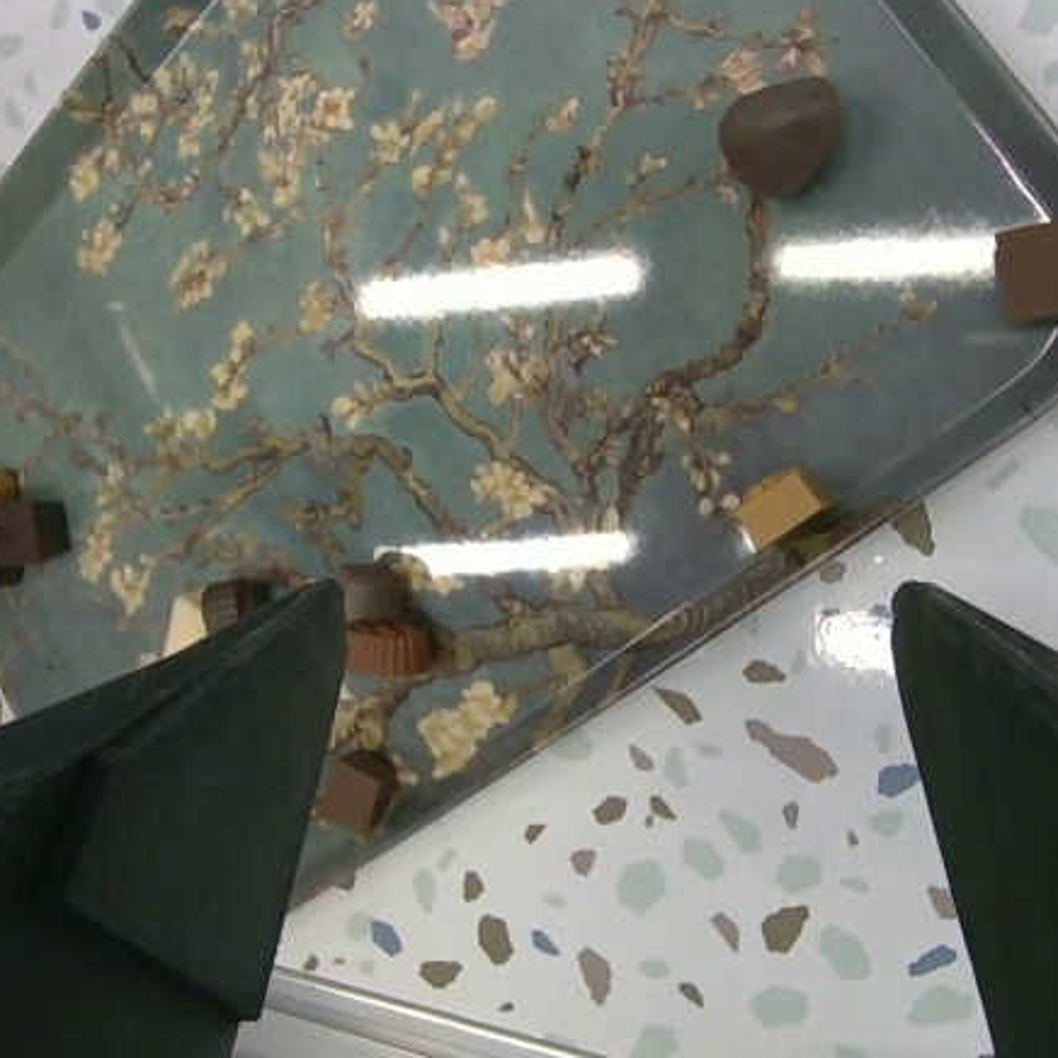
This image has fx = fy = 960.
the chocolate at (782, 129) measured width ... 32 mm.
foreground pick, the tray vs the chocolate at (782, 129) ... The chocolate.
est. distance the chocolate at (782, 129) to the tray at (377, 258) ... 151 mm.
